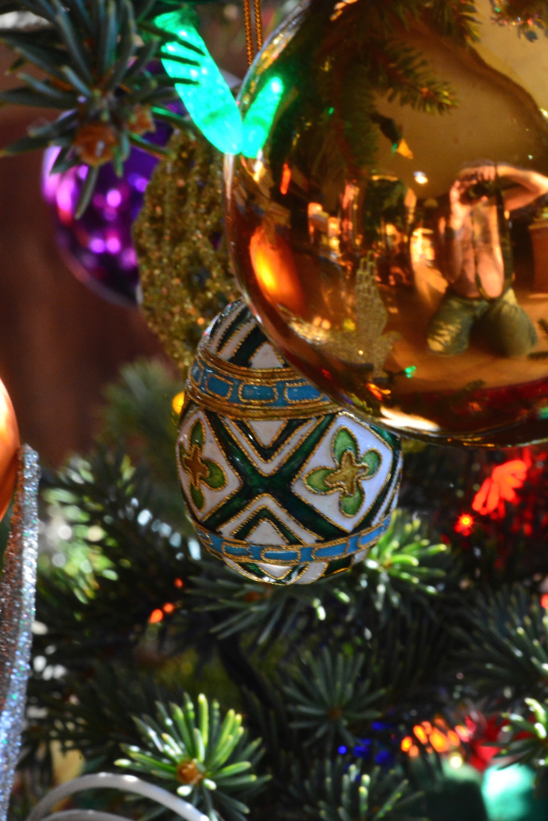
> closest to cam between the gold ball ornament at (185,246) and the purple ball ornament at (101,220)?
The gold ball ornament
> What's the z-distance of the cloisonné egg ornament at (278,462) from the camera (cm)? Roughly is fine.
25 cm
